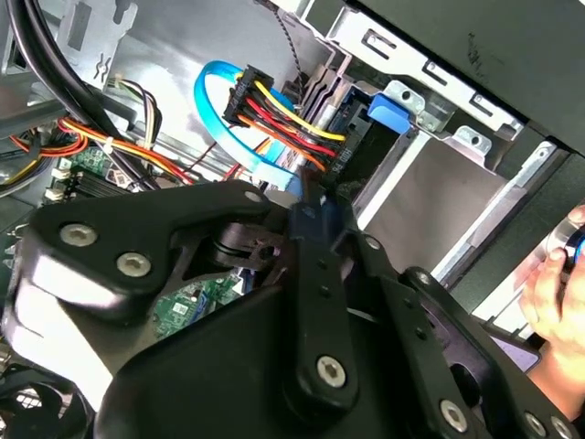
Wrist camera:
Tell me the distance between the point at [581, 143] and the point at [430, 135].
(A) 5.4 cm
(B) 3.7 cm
A
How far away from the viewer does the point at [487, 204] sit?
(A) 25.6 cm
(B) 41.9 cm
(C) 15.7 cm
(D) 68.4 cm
C
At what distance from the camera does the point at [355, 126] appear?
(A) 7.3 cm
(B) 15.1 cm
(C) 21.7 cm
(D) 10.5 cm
B
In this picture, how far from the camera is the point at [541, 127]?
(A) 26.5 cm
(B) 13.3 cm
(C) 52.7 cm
B
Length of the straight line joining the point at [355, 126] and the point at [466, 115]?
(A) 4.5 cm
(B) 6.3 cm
A
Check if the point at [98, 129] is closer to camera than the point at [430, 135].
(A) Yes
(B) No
B
